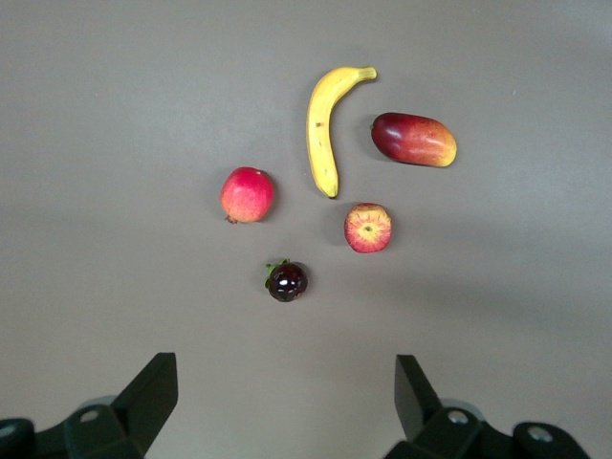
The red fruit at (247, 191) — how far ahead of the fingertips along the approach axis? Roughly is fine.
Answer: 36 cm.
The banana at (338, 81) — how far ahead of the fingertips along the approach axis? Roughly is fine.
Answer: 37 cm.
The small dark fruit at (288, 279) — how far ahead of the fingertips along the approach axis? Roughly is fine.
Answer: 38 cm.
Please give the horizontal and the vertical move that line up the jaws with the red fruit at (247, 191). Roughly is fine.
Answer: Left by 8 cm; up by 9 cm.
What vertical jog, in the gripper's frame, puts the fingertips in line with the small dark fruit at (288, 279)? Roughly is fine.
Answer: Down by 4 cm.
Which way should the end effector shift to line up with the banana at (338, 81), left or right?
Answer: Right.
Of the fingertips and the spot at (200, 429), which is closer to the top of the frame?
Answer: The fingertips.
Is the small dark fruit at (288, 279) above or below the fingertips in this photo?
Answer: Above.
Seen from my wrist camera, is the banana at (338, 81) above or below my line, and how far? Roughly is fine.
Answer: Up by 24 cm.
